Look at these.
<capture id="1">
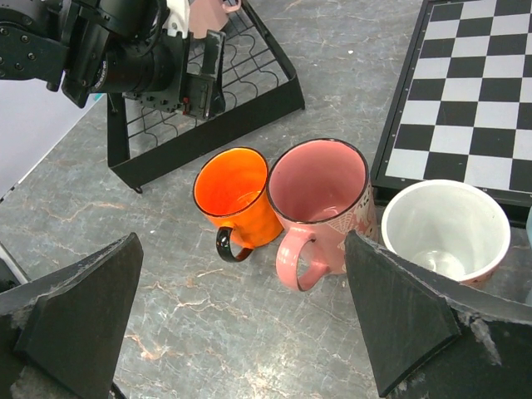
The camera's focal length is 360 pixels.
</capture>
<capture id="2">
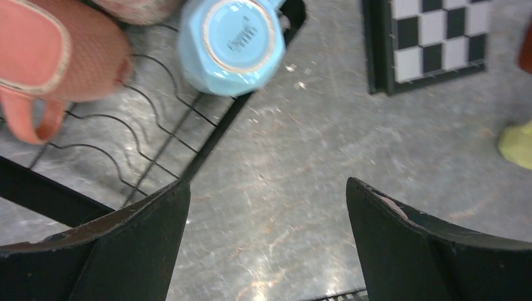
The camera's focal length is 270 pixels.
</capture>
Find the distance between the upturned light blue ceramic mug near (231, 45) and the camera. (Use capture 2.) 0.173 m
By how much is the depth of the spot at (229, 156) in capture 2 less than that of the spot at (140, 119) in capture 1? 0.304 m
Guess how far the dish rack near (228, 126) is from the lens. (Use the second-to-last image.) 0.485 m
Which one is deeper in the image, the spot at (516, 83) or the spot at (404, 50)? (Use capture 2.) the spot at (516, 83)
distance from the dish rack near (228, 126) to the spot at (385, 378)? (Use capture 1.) 0.415 m
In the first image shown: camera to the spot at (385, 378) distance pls 0.108 m
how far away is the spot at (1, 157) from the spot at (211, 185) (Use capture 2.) 0.197 m
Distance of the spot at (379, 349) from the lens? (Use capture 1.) 0.113 m
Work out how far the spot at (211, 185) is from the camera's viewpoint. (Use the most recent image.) 0.336 m
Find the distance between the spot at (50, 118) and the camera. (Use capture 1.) 0.748 m
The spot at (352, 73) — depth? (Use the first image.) 0.531 m
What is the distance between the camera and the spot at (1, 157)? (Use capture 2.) 0.245 m
